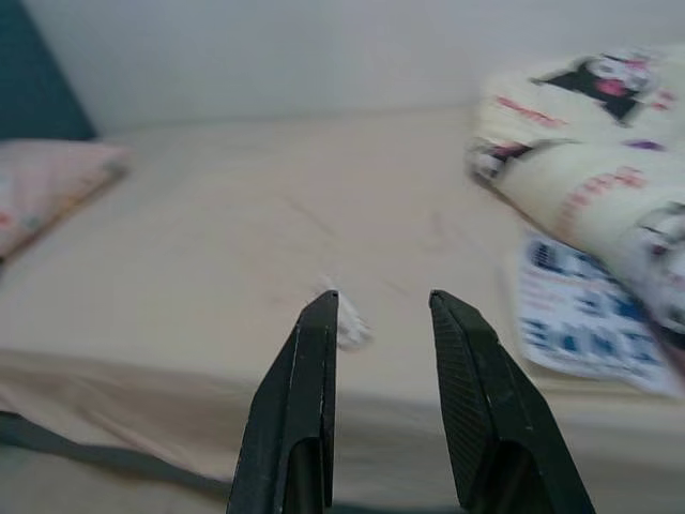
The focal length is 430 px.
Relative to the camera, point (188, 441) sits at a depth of 70.4 centimeters.
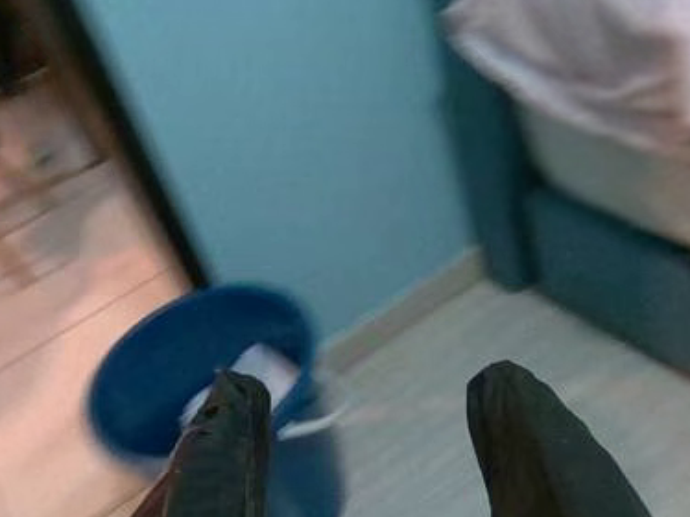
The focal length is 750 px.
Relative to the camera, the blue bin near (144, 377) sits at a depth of 99.5 centimeters.
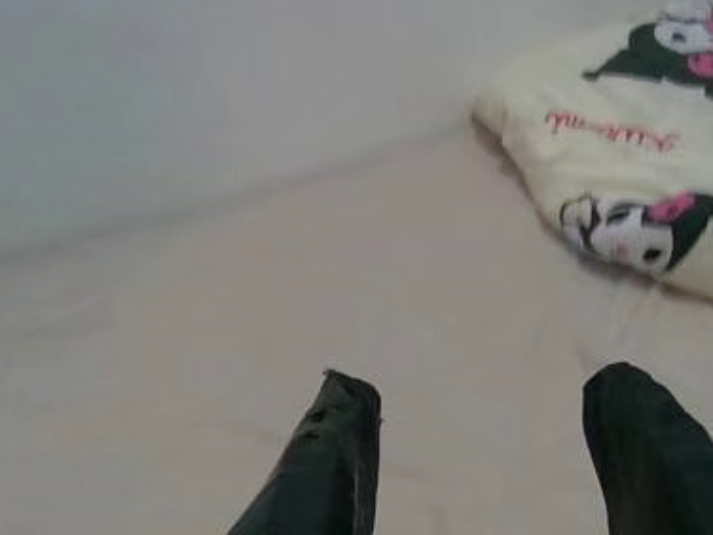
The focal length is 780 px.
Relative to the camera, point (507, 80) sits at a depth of 97.7 centimeters.
